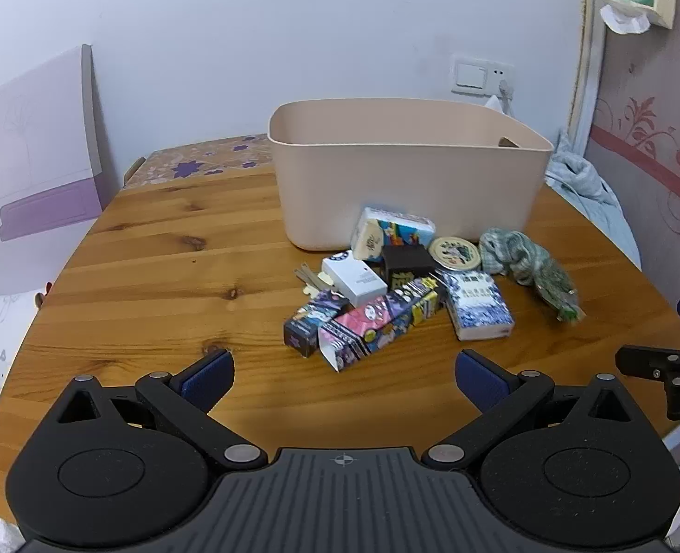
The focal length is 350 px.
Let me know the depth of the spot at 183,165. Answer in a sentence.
That's 57.2 cm.
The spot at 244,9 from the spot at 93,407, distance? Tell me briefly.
Close to 72.2 cm.
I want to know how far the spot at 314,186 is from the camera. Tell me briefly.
Approximately 29.5 cm.
